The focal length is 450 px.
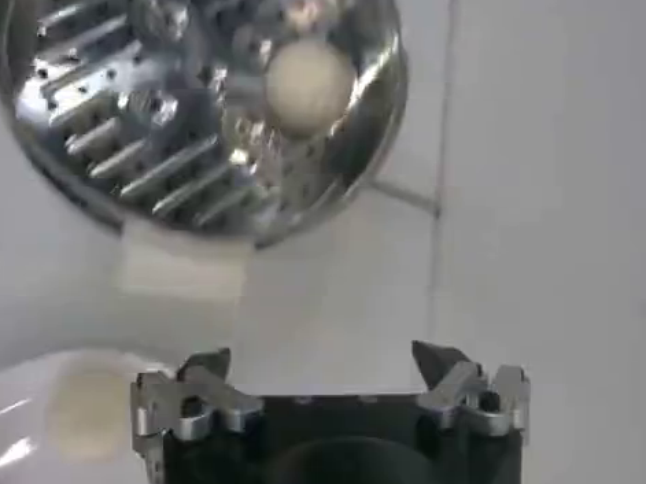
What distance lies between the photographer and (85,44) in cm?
33.1

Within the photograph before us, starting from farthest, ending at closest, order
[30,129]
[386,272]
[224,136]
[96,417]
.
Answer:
[386,272]
[96,417]
[224,136]
[30,129]

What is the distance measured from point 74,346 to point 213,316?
0.141 m

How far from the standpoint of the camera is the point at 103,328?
1.461 feet

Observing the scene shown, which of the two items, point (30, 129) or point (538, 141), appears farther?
point (538, 141)

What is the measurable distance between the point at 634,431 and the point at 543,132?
51.1cm

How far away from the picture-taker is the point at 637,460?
739mm

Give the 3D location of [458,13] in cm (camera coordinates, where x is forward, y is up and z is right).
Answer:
(70.4, 35.5, 21.0)

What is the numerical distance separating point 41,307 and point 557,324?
69.8cm

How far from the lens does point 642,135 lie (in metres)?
0.845

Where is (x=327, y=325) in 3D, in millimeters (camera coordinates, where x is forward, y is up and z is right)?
(551, -103, 4)

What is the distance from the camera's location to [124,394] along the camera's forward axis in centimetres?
43.1

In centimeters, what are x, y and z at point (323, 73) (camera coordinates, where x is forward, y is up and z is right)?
(36.4, 13.6, 0.0)

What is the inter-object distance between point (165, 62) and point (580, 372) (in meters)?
0.728

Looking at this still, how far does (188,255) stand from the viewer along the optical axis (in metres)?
0.347

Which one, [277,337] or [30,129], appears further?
[277,337]

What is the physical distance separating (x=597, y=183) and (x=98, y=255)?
78.0 centimetres

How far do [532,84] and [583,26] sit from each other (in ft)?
0.647

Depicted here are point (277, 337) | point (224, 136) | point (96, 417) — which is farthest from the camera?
point (277, 337)

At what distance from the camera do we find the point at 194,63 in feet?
1.187

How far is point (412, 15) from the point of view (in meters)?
0.671

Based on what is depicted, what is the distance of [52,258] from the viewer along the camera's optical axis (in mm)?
435

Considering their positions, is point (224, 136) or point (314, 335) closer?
point (224, 136)
